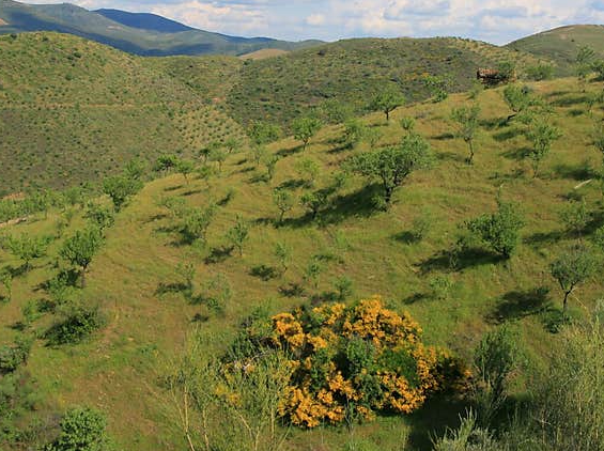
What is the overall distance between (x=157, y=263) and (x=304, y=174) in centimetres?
1721

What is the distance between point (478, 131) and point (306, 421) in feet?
119

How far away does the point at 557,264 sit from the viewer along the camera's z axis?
95.2 feet

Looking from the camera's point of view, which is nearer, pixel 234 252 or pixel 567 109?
pixel 234 252

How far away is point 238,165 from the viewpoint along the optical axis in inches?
2230

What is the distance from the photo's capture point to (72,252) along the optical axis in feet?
124

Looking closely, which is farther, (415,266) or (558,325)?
(415,266)

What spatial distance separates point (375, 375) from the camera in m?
26.0

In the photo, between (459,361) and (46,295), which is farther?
(46,295)

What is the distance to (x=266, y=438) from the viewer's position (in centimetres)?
1603

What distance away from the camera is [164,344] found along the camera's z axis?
31458mm

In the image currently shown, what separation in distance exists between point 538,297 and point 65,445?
88.1 ft

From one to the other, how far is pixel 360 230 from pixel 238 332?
14.6 meters

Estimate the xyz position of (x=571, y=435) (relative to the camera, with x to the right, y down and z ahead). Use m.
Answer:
(6.76, 5.27, 12.55)

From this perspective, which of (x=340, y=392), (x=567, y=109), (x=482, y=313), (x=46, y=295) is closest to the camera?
(x=340, y=392)

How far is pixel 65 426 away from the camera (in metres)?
21.6

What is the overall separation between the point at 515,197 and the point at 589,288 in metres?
11.3

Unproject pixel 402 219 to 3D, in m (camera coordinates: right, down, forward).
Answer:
(8.23, -0.50, 40.56)

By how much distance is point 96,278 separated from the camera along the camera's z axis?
38.8m

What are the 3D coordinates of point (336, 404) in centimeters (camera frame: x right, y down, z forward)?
(174, 912, 2547)

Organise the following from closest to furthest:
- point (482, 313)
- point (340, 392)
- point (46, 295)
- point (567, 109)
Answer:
point (340, 392)
point (482, 313)
point (46, 295)
point (567, 109)

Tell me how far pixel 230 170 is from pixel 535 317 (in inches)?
1414

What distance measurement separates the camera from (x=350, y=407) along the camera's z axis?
24639 millimetres
